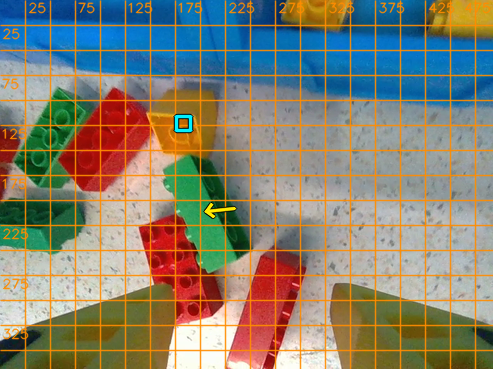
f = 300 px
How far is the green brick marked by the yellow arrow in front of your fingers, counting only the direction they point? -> 7.1 cm
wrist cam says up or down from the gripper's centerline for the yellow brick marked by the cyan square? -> up
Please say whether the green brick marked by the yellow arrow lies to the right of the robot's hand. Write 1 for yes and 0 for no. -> 0
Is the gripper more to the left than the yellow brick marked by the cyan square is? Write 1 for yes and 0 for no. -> 0
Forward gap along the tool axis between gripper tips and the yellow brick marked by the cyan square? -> 11.1 cm
